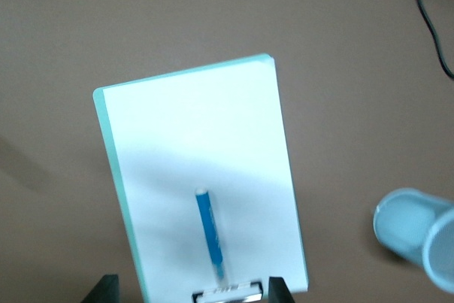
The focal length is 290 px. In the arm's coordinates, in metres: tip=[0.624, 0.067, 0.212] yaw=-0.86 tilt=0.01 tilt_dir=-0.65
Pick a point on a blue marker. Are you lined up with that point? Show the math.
Blue marker: at (202, 196)
Where the gripper would land: (203, 210)
Error right in the image ≈ -0.001 m
Error up in the image ≈ 0.017 m
Image right, in the arm's axes = (cos(yaw), sin(yaw)) = (cos(-0.86), sin(-0.86)) = (0.652, -0.758)
Image up, in the arm's axes = (-sin(yaw), cos(yaw)) = (0.758, 0.652)
Move = error right · image right + error up · image up = -0.001 · (0.652, -0.758) + 0.017 · (0.758, 0.652) = (0.012, 0.012) m
Target = tip + move = (0.624, 0.067) + (0.012, 0.012) = (0.636, 0.079) m
Distance to move = √(0.012² + 0.012²) = 0.017 m
Lined up (within 0.02 m)? 0.017 < 0.02, so yes
